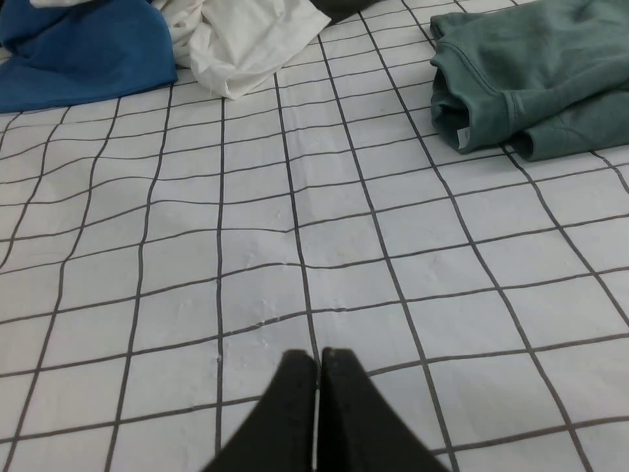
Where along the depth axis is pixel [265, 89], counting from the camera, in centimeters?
50.8 cm
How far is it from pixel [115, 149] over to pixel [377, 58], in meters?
0.235 m
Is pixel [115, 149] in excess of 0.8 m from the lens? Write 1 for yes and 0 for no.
0
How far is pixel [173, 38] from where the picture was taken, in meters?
0.543 m
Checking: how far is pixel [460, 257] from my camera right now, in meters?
0.317 m
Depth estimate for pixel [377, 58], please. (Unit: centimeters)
52.1 cm
